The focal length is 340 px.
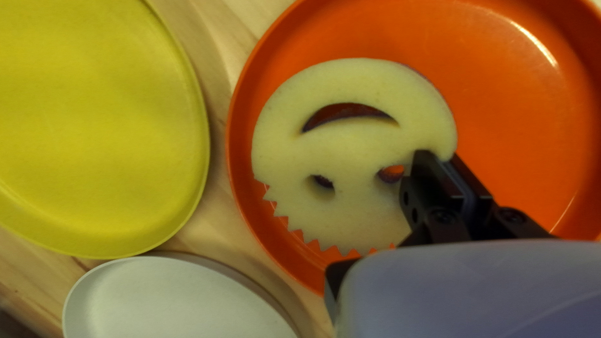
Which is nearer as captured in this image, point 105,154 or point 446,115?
point 446,115

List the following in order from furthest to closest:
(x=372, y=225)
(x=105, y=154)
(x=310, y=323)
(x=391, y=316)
(x=310, y=323) → (x=105, y=154) → (x=372, y=225) → (x=391, y=316)

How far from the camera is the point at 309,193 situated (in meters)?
0.174

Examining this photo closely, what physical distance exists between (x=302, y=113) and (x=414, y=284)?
0.330 feet

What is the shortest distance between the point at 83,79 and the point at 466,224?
0.889 feet

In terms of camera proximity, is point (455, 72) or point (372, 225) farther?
point (455, 72)

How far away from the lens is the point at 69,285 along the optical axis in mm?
343

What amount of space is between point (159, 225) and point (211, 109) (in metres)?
0.114

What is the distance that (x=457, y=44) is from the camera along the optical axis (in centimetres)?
20.0

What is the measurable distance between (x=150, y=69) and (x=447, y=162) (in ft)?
0.678

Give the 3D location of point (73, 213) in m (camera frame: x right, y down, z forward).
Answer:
(-0.202, 0.032, 0.298)

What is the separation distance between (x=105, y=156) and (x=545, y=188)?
1.076 ft

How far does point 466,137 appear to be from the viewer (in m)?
0.221

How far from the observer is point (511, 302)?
0.210 ft

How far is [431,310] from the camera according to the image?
0.064m

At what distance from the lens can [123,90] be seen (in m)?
0.246

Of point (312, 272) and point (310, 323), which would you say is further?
point (310, 323)

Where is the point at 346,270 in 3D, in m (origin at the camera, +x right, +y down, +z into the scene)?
(0.014, 0.027, 0.095)

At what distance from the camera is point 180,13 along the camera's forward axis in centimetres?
22.2

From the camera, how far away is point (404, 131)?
0.481 ft

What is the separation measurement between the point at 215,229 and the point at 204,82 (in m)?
0.123

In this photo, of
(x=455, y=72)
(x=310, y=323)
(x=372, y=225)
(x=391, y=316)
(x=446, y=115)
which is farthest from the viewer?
(x=310, y=323)

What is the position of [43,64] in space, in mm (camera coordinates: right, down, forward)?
(-189, -85, 248)
